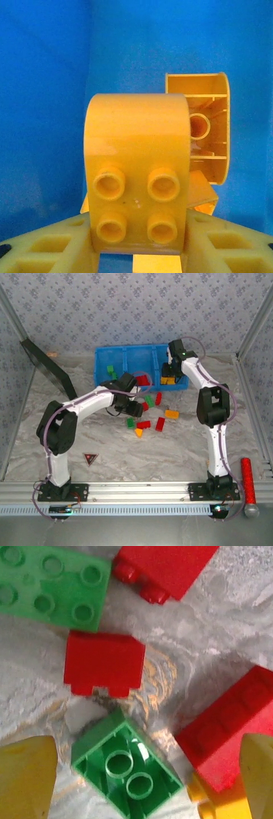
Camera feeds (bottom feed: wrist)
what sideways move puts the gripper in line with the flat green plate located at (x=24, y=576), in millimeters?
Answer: Looks like 49 millimeters to the left.
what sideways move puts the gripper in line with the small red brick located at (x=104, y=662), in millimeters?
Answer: Looks like 17 millimeters to the left.
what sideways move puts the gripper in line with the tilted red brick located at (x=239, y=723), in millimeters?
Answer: Looks like 44 millimeters to the right.
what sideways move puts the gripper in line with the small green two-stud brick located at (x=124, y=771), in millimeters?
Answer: Looks like 11 millimeters to the left.
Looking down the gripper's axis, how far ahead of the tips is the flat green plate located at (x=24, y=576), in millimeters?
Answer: That'd be 47 millimeters.
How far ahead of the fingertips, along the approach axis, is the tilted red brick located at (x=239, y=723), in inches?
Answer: Still 1.6 inches.
